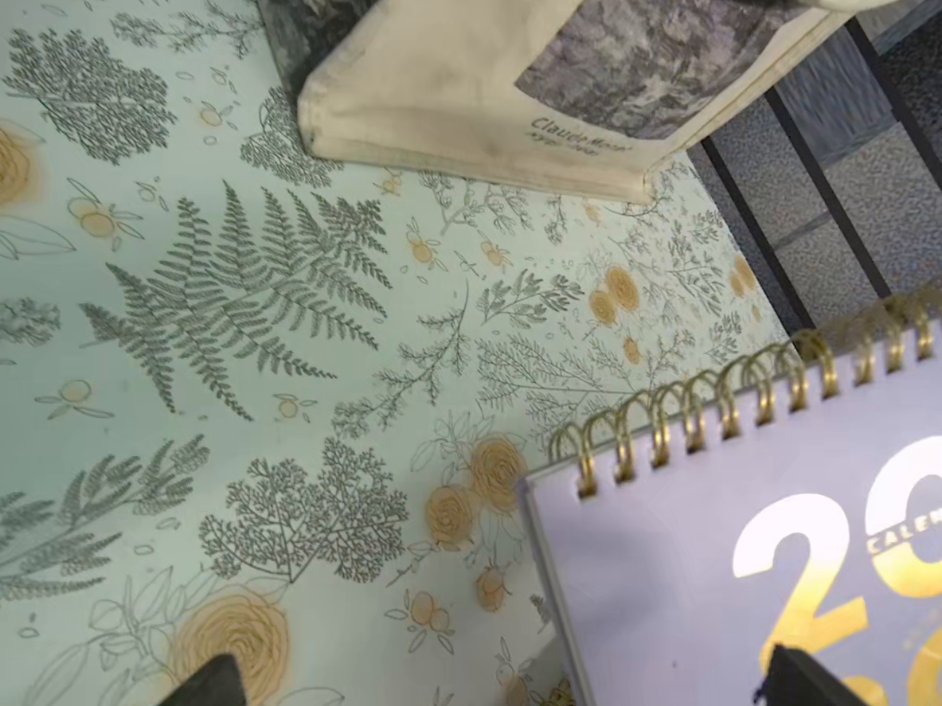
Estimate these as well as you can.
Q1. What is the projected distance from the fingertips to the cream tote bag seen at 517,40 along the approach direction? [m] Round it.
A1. About 0.24 metres, forward only.

